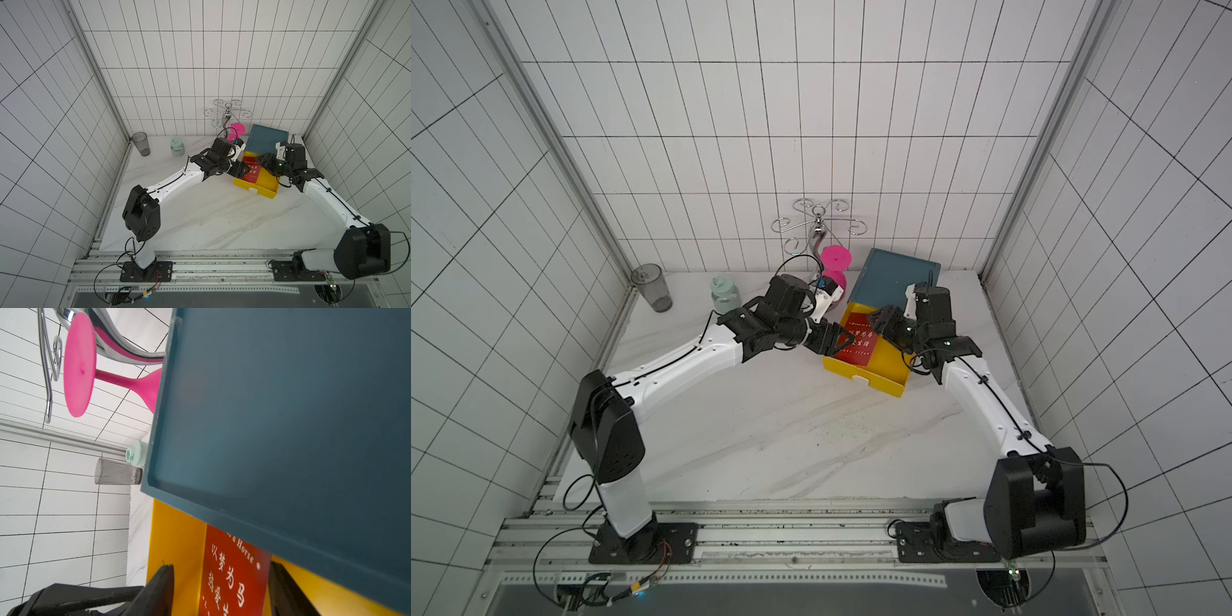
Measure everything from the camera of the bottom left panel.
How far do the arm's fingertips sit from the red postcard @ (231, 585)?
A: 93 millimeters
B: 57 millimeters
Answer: B: 57 millimeters
